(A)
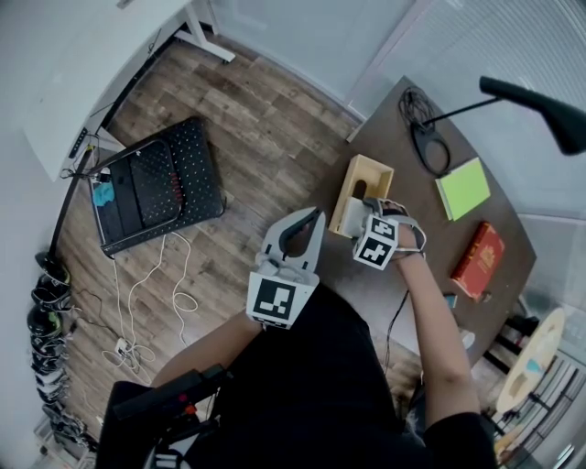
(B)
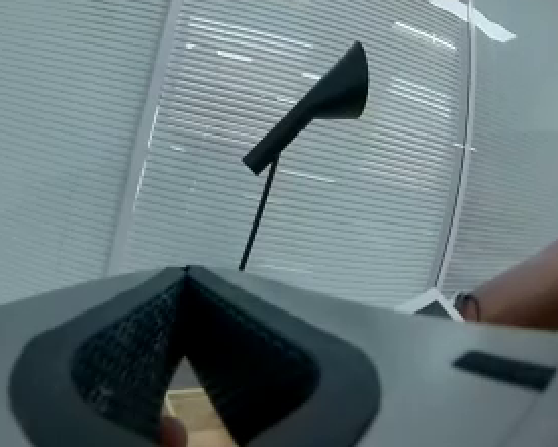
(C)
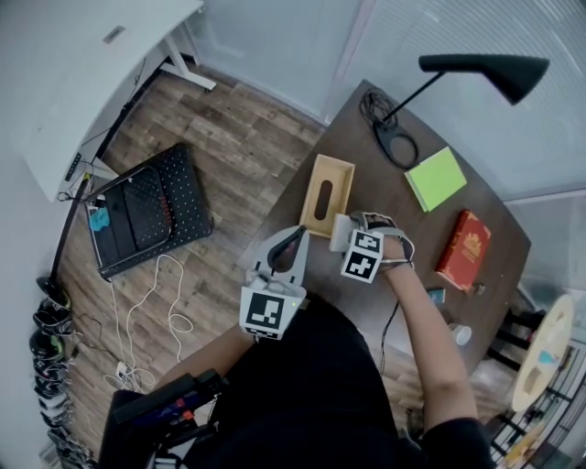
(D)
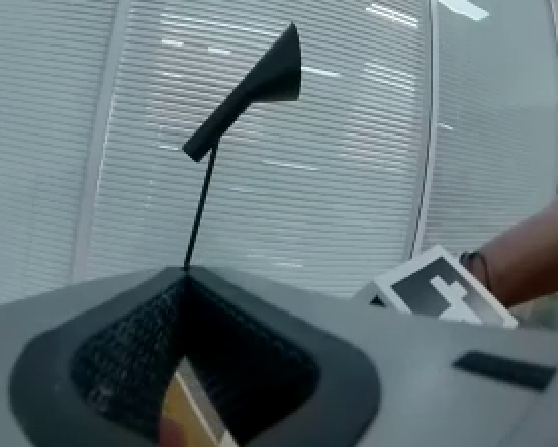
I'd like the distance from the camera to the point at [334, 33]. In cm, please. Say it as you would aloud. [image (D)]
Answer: Eighty-five centimetres.
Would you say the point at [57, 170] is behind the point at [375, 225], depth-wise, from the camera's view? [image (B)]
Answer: No.
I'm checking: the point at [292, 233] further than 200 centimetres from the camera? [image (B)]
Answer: No.
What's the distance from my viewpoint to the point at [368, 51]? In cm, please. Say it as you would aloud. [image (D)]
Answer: Ninety-one centimetres.
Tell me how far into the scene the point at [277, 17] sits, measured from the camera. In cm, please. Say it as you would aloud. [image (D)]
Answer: Seventy-eight centimetres.
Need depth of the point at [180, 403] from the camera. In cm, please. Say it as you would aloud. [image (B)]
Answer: Thirty-seven centimetres.
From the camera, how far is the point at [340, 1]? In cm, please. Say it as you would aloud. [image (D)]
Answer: Eighty-four centimetres.
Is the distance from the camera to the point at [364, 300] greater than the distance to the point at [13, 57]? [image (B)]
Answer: Yes.
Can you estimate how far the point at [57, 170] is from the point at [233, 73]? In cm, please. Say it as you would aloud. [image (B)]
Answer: Fifty-six centimetres.
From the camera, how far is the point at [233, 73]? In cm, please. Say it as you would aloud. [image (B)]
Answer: Seventy-six centimetres.
